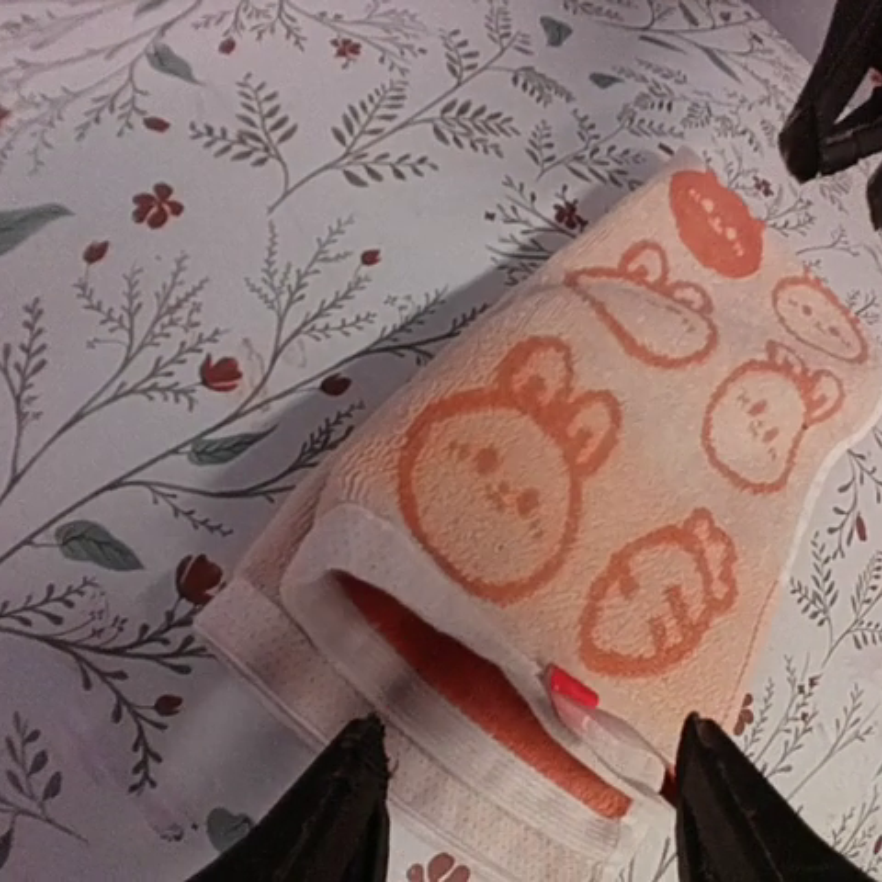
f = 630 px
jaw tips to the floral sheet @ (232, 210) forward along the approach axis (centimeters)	11.5
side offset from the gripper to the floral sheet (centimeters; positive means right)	-9.0
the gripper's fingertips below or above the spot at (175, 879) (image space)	above
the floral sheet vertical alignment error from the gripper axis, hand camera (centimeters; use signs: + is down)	-7.6
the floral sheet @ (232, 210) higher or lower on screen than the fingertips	higher
